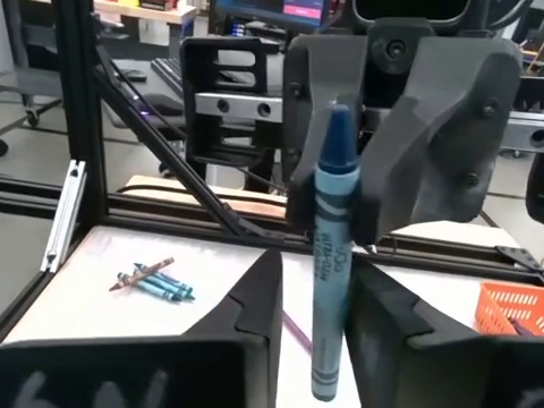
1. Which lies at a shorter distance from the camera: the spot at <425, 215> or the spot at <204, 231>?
the spot at <425, 215>
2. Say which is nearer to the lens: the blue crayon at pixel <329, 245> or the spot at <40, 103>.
the blue crayon at pixel <329, 245>
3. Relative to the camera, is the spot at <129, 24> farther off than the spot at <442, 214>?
yes
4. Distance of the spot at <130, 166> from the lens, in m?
2.456 meters
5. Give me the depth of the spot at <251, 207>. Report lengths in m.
0.657 meters
